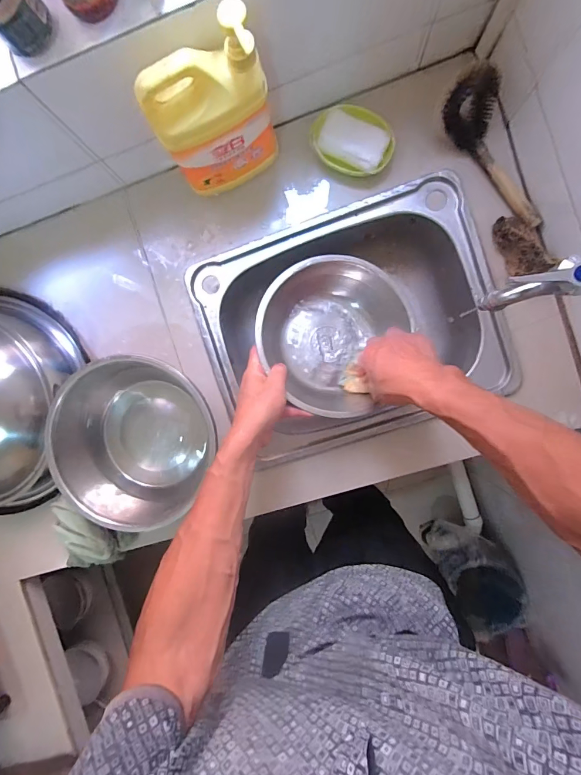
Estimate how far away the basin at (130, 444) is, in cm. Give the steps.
Opposite edges: (130, 355), (130, 532)
True size ≈ 28.0 cm
Size in pixels = 532 − 355 = 177 px
Focal length ≈ 380 px
Depth = focal length × true size ÷ size in pixels = 380 × 28.0 ÷ 177 = 60.1 cm
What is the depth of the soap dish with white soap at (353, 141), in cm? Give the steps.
Opposite edges: (311, 141), (394, 141)
True size ≈ 12.8 cm
Size in pixels = 394 − 311 = 83 px
Depth = focal length × true size ÷ size in pixels = 380 × 12.8 ÷ 83 = 58.6 cm
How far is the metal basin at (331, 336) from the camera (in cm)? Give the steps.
Opposite edges: (334, 255), (334, 419)
True size ≈ 24.9 cm
Size in pixels = 419 − 255 = 164 px
Depth = focal length × true size ÷ size in pixels = 380 × 24.9 ÷ 164 = 57.7 cm
